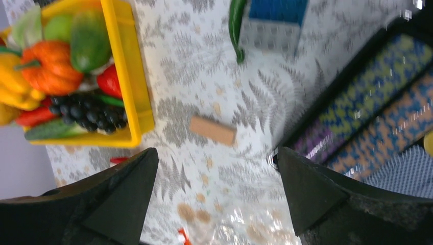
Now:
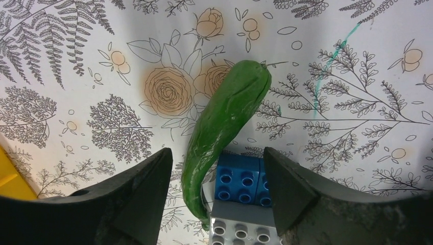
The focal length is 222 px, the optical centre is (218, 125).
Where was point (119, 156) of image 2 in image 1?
[195, 8]
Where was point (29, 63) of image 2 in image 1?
out of view
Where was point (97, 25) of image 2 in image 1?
out of view
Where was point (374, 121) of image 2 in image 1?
out of view
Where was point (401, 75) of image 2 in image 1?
out of view
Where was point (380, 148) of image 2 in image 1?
out of view
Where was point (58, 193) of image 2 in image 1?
[151, 44]
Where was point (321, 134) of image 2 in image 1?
out of view
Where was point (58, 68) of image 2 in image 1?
out of view
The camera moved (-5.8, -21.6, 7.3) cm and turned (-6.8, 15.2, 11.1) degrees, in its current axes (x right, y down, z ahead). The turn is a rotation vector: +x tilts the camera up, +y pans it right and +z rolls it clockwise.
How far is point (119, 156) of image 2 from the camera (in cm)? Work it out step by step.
Match in image 1: (195, 8)
Lens distortion: small
Corrected for the turn = (195, 8) rotated by (6.8, -15.2, -11.1) degrees = (99, -26)
Disparity in y = -26 − 156 = -182 px
Pixels from centre = -26 − 125 = -151 px
Depth = (focal length × move down − pixels from centre × move ahead) ÷ disparity = (222 × (-21.6) − (-151) × 7.3) ÷ (-182) = (-4795.2 − (-1102.3)) ÷ (-182) = -3692.9 ÷ (-182) = 20.3 cm
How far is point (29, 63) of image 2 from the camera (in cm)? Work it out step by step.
Match in image 1: out of view, so can't triangulate
Estimated depth ≈ 17.3 cm
